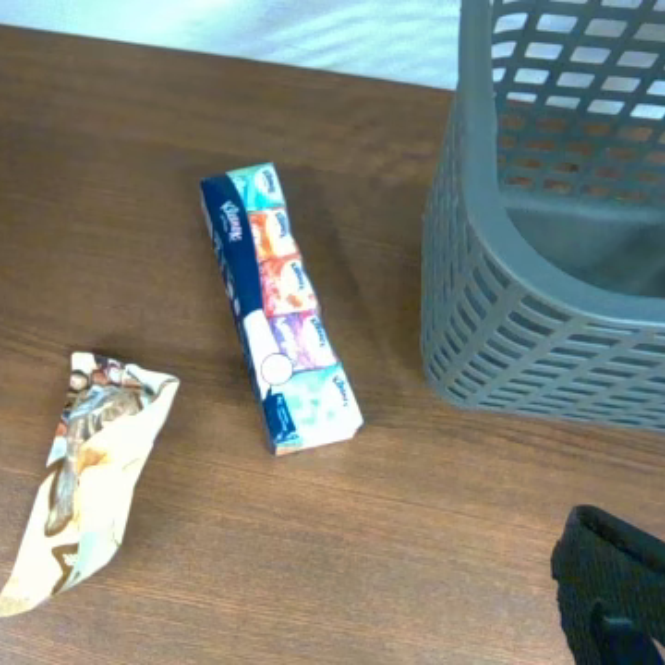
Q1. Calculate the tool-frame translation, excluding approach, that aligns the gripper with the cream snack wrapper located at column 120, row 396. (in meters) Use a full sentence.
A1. It's 0.109 m left and 0.183 m down in the gripper's frame.

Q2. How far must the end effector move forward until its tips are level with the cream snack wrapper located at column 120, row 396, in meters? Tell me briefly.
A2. Looks like 0.338 m.

